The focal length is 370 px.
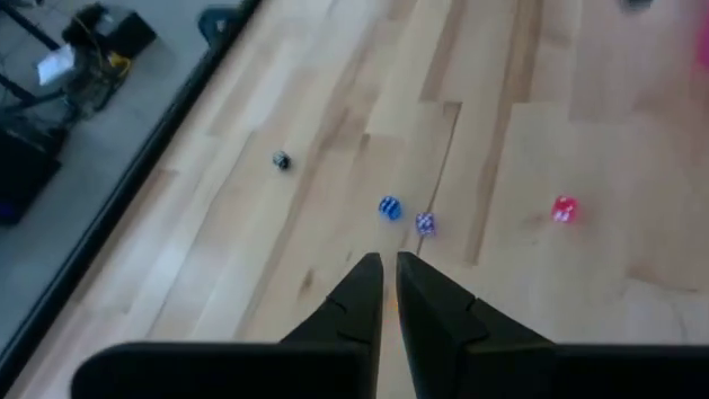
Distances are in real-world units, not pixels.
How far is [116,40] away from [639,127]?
338.9cm

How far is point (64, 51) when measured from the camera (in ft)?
9.707

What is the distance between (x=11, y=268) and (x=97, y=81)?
1481 mm

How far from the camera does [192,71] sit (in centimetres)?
52.2

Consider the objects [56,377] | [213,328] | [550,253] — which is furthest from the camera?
[56,377]

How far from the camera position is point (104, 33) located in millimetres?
2750

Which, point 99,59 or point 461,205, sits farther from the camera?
point 99,59

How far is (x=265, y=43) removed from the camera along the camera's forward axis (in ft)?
1.690

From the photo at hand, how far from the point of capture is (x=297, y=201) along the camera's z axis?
349 millimetres

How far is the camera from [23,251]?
7.017 ft

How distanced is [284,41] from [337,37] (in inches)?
3.37

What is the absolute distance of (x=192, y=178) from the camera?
1.383ft

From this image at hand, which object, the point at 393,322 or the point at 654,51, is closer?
the point at 393,322

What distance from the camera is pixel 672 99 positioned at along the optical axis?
0.270 meters

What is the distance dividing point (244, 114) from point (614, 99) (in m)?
0.379

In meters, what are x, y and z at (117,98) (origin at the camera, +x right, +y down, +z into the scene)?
(-1.719, -0.733, 2.639)

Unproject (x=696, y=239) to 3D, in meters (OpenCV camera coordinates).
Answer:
(0.210, 0.025, 0.221)

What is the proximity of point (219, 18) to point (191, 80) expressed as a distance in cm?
11.9

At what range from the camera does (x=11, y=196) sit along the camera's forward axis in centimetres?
232.1

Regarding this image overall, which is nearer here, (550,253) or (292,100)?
(550,253)

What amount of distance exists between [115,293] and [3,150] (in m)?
2.716

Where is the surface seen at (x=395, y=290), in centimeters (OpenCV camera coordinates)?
(3.0, 6.8, 27.3)

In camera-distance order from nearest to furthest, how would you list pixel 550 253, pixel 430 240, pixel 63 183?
pixel 550 253, pixel 430 240, pixel 63 183
